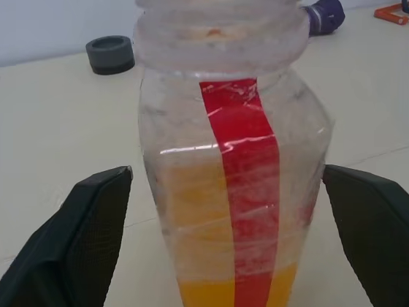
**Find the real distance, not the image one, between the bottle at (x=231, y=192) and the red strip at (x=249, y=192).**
0.5 centimeters or so.

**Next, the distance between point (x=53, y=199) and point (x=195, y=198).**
I'd say 18.9 centimeters.

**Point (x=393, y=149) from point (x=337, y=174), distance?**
About 20.4 centimeters apart.

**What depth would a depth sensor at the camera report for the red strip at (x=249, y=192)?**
7.1 centimeters, roughly.

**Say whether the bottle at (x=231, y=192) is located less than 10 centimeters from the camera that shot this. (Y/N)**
Y

